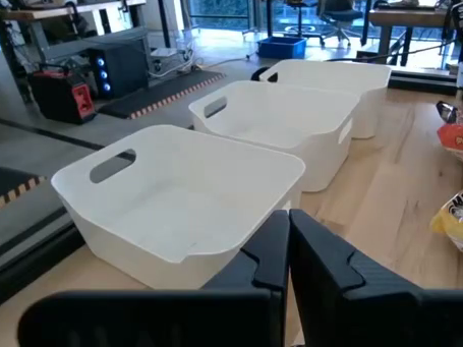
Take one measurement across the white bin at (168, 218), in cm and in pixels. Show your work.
Actual size ~ 18.3 cm
Opposite edges: (92, 250), (265, 149)
Size in the image = sqrt((265 - 92)**2 + (250 - 149)**2) = 200 px
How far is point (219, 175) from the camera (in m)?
0.357
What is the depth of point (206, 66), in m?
3.825
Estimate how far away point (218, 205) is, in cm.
36.3
